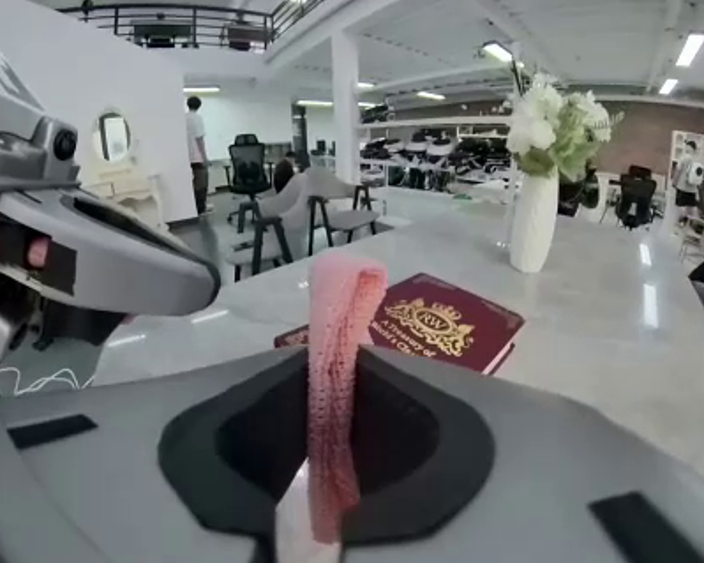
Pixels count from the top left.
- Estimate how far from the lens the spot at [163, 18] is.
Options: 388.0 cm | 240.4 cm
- 240.4 cm
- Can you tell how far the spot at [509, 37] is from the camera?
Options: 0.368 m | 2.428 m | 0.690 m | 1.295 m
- 2.428 m
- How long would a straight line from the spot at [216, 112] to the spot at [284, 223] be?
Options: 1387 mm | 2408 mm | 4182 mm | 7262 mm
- 4182 mm
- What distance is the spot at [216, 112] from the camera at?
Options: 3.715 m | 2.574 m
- 3.715 m
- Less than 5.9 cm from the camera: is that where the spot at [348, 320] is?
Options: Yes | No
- No
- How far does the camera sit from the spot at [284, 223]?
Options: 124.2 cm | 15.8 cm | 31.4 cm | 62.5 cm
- 124.2 cm
